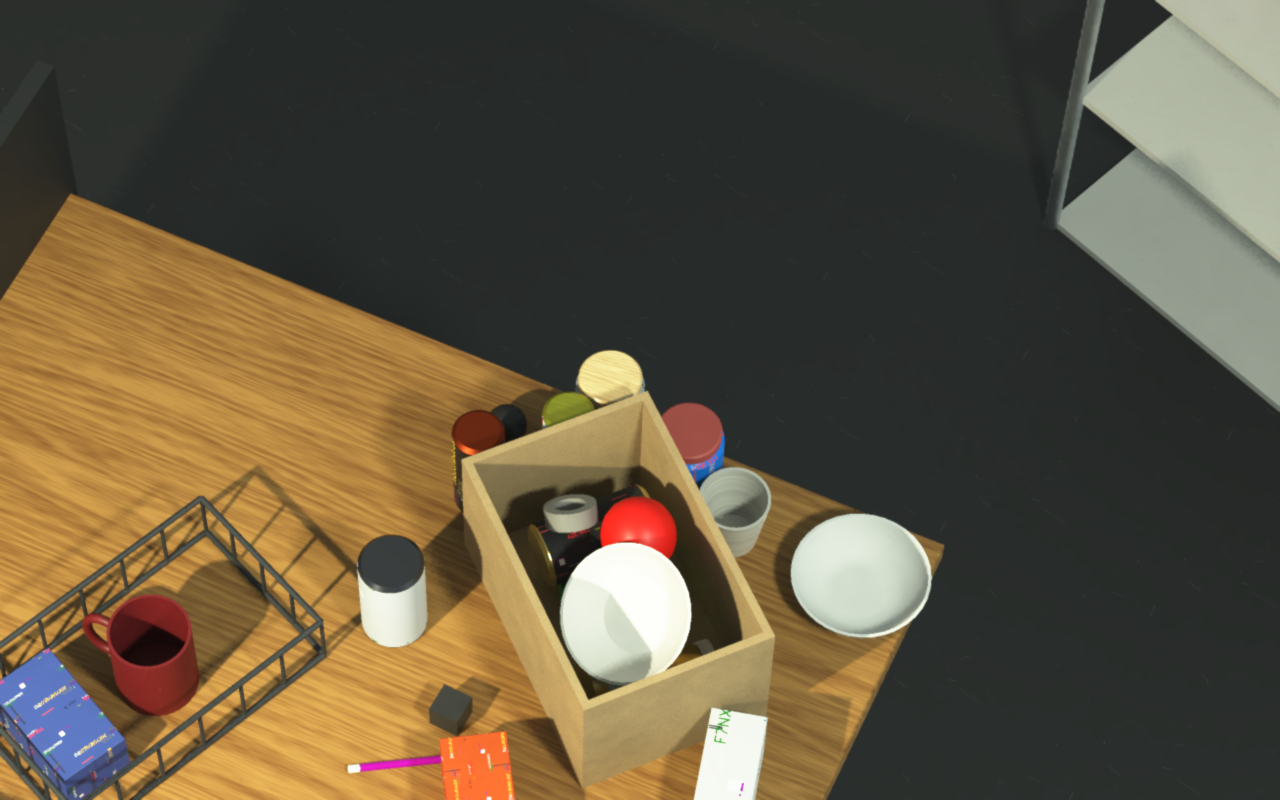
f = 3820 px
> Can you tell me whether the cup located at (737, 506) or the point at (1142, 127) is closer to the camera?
Looks like the cup located at (737, 506).
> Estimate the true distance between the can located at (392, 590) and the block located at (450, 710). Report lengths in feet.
Somewhere around 0.4 ft.
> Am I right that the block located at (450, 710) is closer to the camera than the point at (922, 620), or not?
yes
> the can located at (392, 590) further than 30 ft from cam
no
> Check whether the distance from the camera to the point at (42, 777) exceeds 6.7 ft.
yes
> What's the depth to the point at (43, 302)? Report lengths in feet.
Close to 13.3 ft.
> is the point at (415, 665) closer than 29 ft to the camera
yes
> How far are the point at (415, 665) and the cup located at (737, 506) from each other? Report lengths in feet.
About 1.2 ft.
